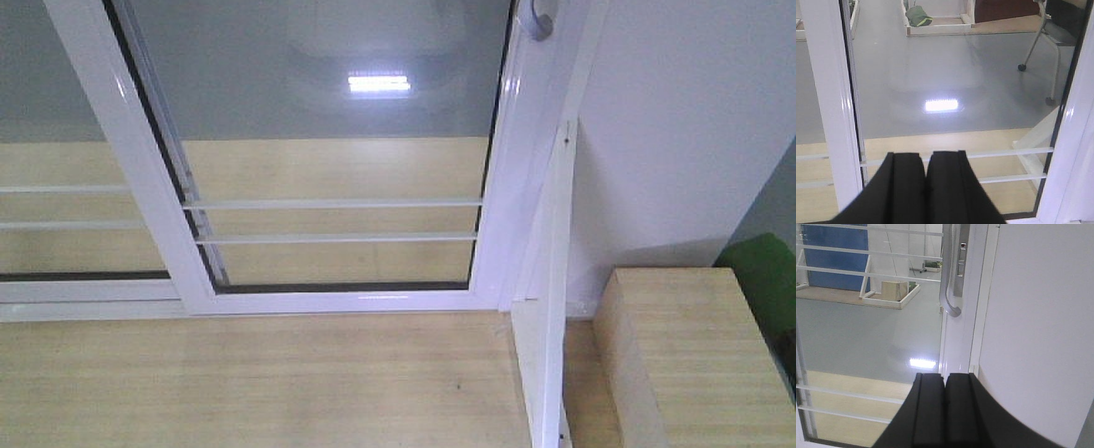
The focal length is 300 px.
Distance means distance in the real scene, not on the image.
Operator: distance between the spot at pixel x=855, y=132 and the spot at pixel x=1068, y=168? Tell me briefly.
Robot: 643 millimeters or so.
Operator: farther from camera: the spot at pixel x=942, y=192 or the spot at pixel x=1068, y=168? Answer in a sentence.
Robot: I think the spot at pixel x=1068, y=168.
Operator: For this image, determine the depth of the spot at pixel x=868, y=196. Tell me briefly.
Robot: Roughly 85 millimeters from the viewpoint.
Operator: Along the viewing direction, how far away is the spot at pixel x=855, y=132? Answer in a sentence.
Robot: The camera is 766 millimeters from the spot at pixel x=855, y=132.
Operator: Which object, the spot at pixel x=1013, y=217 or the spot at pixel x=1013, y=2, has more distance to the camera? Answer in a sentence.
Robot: The farther one is the spot at pixel x=1013, y=217.
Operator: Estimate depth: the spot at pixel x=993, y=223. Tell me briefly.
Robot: Around 77 millimeters.
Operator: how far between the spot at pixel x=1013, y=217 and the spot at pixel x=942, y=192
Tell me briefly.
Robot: approx 1065 millimeters
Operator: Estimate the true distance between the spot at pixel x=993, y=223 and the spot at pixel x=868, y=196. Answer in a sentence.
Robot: They're about 34 millimeters apart.
